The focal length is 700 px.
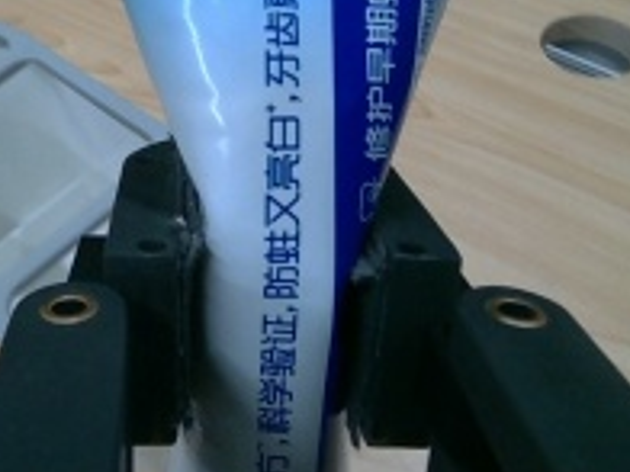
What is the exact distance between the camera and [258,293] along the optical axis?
3.12 inches

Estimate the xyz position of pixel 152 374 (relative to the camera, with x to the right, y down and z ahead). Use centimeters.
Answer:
(-1.8, 1.6, 7.8)

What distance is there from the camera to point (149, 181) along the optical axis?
9.0 cm

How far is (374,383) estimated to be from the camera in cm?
8.3

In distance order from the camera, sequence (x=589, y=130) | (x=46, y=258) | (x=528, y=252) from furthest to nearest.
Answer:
(x=589, y=130)
(x=528, y=252)
(x=46, y=258)

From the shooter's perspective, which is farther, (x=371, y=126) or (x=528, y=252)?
(x=528, y=252)

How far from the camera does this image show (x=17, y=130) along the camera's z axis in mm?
226

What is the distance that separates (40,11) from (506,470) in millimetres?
435

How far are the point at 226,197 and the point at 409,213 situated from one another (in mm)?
24

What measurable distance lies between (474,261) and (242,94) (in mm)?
254

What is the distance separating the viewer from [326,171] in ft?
0.25

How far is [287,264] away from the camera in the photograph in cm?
7.8

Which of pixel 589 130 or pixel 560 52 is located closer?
pixel 589 130

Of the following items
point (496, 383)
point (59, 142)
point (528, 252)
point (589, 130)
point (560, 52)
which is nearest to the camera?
point (496, 383)

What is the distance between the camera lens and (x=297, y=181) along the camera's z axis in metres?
0.07

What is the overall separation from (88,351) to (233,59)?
3.2 cm

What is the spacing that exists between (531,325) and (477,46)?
33.8 cm

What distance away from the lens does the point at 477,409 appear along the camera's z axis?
0.07 m

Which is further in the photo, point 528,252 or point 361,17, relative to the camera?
point 528,252

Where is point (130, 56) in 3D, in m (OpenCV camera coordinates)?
(-0.108, -0.105, 0.392)

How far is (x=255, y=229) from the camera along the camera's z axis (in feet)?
0.25

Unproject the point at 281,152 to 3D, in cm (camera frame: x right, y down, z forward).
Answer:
(-0.4, -0.9, 7.3)

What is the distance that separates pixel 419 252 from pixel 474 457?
0.83 inches
